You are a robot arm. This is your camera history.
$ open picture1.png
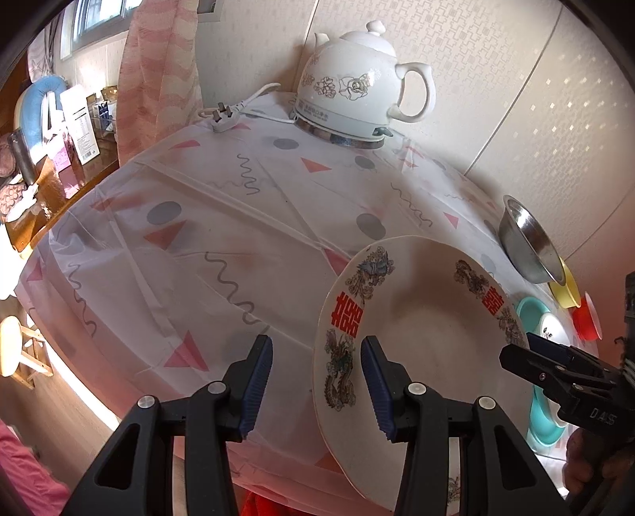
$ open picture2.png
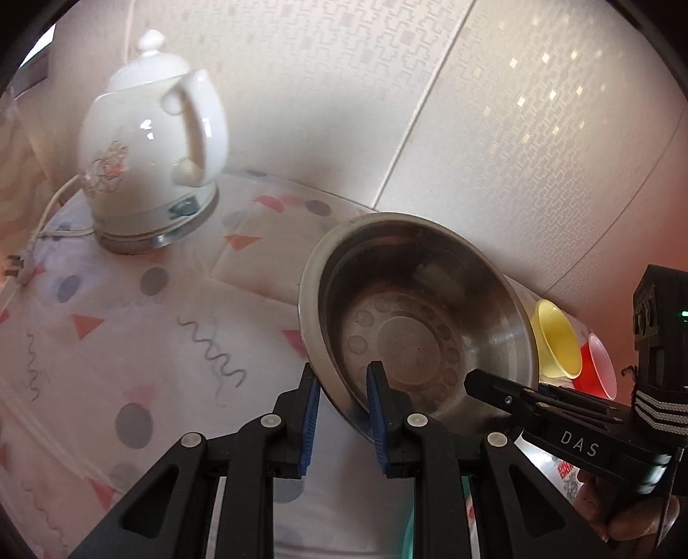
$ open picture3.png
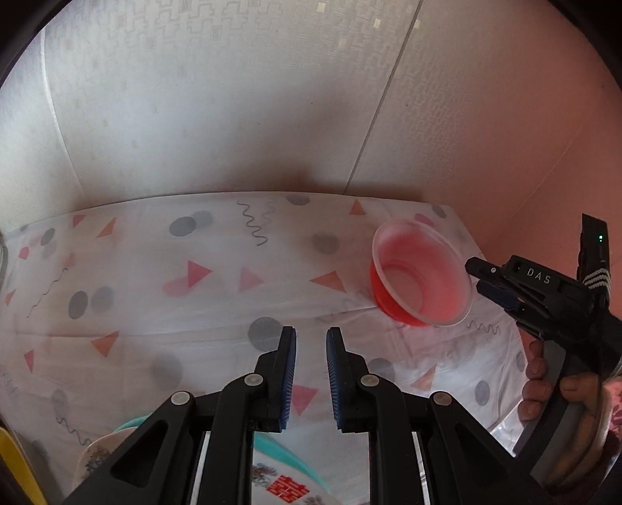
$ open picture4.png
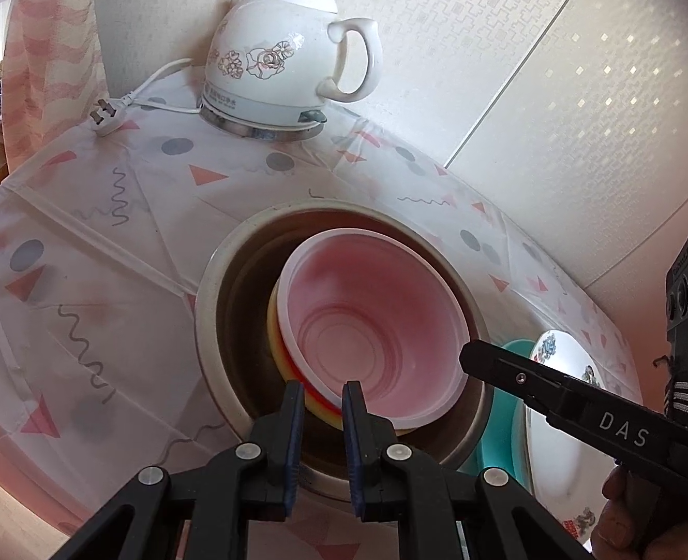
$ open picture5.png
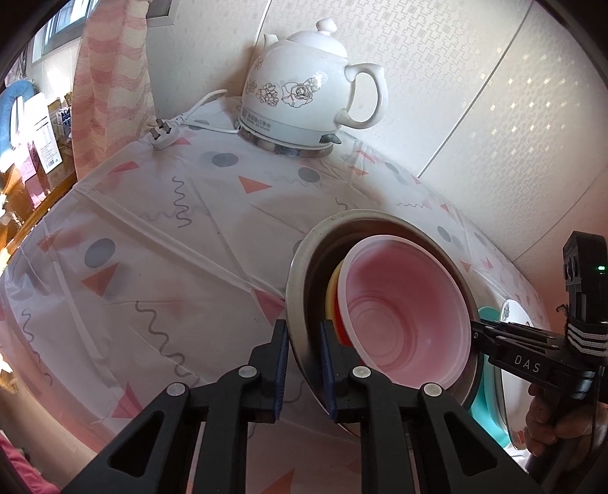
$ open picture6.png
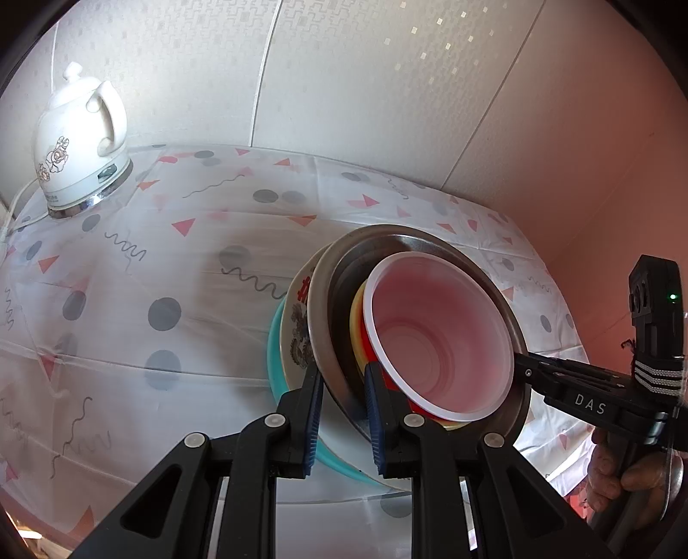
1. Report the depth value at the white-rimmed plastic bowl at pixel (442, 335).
Around 19.5cm.
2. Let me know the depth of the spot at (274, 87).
28.6cm from the camera.
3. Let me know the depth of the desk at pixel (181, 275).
Depth: 20.2cm.
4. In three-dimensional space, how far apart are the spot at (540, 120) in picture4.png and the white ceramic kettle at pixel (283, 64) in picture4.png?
Straight line: 34.8cm.
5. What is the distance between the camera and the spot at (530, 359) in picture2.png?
I'd estimate 15.7cm.
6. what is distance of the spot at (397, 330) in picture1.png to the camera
Roughly 16.2cm from the viewpoint.
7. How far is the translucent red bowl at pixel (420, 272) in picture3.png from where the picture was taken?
Depth: 25.5cm.
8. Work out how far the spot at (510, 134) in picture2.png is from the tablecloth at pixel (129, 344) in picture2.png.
Approximately 43.0cm.
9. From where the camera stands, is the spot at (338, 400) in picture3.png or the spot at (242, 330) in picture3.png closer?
The spot at (338, 400) in picture3.png is closest.
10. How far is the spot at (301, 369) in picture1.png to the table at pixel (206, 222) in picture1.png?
Looks like 13.1cm.
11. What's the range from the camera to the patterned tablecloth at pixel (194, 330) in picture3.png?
The depth is 17.8cm.
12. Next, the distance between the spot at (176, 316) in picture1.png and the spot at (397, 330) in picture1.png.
It's about 14.7cm.
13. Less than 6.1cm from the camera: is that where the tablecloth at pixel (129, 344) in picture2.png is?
no
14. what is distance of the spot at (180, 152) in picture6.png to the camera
I'd estimate 30.2cm.
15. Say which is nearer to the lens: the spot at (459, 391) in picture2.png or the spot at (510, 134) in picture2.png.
The spot at (459, 391) in picture2.png is in front.
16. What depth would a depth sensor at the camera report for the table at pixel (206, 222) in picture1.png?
17.5cm from the camera.
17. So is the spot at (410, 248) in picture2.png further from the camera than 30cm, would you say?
no
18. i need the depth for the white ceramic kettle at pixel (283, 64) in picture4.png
The camera is 24.1cm from the white ceramic kettle at pixel (283, 64) in picture4.png.
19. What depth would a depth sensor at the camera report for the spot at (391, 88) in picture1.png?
Maybe 23.5cm.
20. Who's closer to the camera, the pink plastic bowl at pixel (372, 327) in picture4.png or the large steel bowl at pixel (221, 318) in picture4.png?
Looks like the large steel bowl.
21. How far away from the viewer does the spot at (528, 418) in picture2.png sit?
The spot at (528, 418) in picture2.png sits about 10.6cm away.
